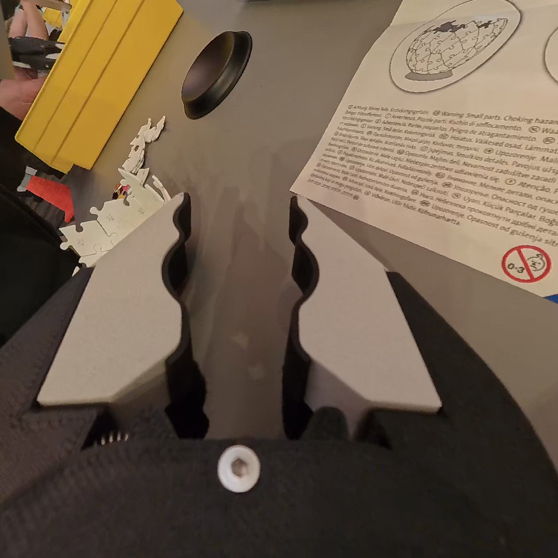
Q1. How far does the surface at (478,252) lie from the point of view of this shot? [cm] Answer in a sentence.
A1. From where the picture was taken, the surface at (478,252) is about 12.7 cm away.

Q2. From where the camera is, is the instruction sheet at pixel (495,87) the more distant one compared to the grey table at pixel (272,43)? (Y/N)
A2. N

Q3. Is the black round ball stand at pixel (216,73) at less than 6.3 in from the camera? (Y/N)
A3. N

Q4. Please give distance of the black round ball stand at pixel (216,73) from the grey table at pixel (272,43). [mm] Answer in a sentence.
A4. The grey table at pixel (272,43) lies at a distance from the black round ball stand at pixel (216,73) of about 53 mm.

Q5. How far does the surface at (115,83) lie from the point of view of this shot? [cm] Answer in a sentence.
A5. Seen from the camera, the surface at (115,83) lies at a depth of 41.8 cm.

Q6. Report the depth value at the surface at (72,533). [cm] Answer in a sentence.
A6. In camera coordinates, the surface at (72,533) has a depth of 4.5 cm.

